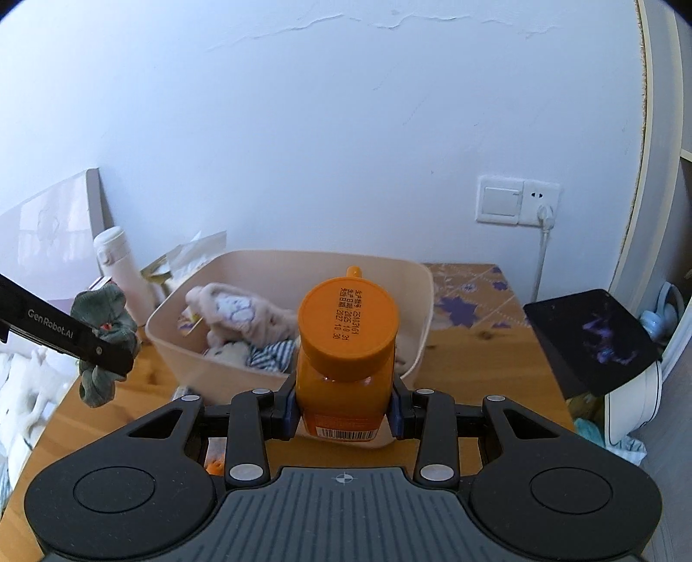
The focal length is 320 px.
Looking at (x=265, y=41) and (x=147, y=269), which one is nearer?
(x=265, y=41)

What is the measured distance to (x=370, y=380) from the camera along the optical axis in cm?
9.6

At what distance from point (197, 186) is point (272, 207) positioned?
0.162m

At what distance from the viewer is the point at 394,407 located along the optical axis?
0.334 feet

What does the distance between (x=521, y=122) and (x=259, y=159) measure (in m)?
0.455

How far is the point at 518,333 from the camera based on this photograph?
1.339ft

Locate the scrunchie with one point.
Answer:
[101, 307]

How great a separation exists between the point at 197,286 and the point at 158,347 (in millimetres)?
119

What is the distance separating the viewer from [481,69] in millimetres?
375

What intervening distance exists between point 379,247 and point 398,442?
37.8cm

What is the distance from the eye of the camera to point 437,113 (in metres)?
0.439

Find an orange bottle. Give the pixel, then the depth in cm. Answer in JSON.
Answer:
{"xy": [346, 346], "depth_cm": 8.8}

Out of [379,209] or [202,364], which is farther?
[379,209]

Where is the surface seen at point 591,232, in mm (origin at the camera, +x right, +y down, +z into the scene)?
(494, -134, 485)

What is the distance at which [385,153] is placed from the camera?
1.634 ft

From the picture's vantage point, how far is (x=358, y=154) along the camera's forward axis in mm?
508

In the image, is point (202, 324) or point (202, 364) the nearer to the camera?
point (202, 364)

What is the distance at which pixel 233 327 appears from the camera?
33.8cm

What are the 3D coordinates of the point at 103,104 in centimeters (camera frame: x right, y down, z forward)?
(-50.5, -41.6, 44.8)

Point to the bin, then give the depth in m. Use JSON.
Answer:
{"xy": [173, 350], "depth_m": 0.274}
